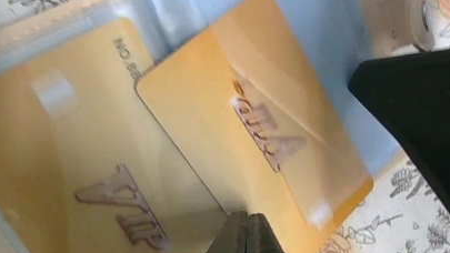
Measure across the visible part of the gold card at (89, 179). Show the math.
Actual size ≈ 4.8 cm
Edges: (4, 219), (171, 141)
Size in the image = √((171 − 4)² + (219 − 141)²) = 184 px
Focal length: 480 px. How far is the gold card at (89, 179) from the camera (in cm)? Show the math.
Distance from the camera = focal length × actual size / size in the image = 480 × 4.8 / 184 = 12.5 cm
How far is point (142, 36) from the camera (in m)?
0.14
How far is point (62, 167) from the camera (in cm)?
12.5
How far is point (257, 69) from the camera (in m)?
0.15
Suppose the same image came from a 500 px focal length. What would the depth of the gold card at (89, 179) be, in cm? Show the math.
Distance from the camera = focal length × actual size / size in the image = 500 × 4.8 / 184 = 13.0 cm
